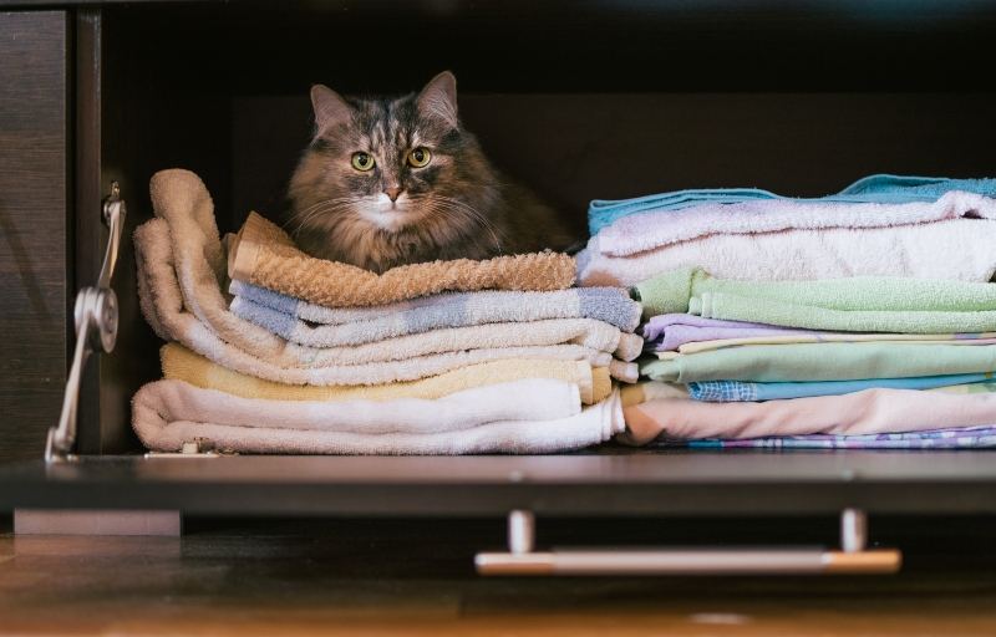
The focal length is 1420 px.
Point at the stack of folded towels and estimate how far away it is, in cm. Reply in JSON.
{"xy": [367, 346], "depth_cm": 101.3}
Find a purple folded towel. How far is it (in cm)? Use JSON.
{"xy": [701, 331], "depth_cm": 100.2}
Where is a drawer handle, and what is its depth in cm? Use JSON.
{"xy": [691, 557], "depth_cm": 82.5}
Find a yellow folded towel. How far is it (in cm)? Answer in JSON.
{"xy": [384, 392], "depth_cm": 100.5}
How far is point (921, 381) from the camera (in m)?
1.002
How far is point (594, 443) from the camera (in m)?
0.990
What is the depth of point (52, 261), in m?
0.975
